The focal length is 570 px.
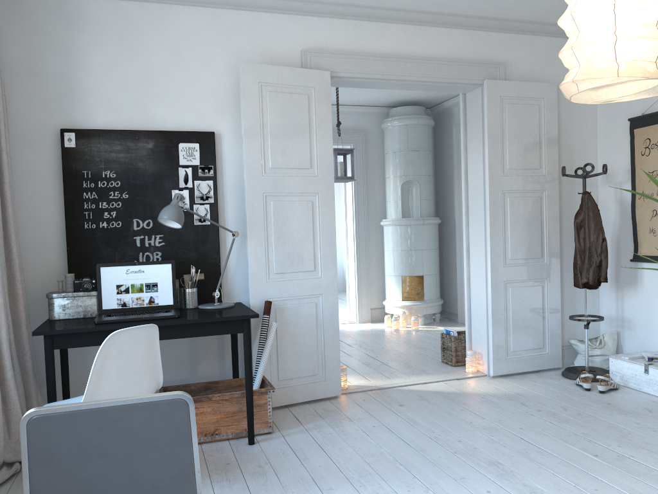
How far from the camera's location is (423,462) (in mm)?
2947

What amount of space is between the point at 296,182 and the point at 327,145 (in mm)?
364

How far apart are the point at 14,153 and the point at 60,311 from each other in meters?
1.06

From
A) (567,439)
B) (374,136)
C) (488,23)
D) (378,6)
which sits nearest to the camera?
(567,439)

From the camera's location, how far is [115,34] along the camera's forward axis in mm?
3673

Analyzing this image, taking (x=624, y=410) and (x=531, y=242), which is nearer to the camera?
(x=624, y=410)

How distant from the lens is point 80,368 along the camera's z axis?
3670 mm

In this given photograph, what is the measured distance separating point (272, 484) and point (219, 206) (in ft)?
6.25

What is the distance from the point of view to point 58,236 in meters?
3.61

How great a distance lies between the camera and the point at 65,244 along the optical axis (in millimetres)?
3620

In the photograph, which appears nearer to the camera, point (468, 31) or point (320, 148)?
point (320, 148)

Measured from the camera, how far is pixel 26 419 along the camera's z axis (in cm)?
141

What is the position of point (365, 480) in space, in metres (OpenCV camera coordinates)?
(0.18, 1.08, 2.76)

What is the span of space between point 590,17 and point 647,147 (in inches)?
127

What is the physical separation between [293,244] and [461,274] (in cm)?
374

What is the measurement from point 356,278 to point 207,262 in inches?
149

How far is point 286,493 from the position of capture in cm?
266

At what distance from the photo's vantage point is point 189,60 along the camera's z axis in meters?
3.82

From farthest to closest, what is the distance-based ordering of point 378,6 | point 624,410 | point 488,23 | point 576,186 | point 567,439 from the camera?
point 576,186 → point 488,23 → point 378,6 → point 624,410 → point 567,439

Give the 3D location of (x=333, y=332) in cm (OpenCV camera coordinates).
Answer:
(3, 54, 411)

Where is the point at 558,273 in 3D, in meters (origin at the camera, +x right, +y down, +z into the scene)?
(1.89, 0.13, 4.69)

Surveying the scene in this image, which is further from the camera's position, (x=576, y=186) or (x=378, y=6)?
(x=576, y=186)

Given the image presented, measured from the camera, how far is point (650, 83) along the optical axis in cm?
178
